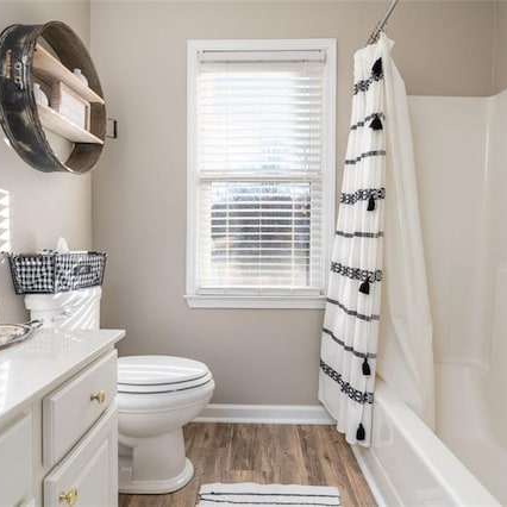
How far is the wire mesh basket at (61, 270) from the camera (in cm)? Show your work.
Edge pixels: (10, 273), (105, 268)
Actual size: about 36.3 cm
Size in pixels = sqrt((105 - 10)^2 + (273 - 268)^2) = 95 px
Focal length: about 380 px
Depth = focal length * actual size / size in pixels = 380 * 36.3 / 95 = 145.2 cm
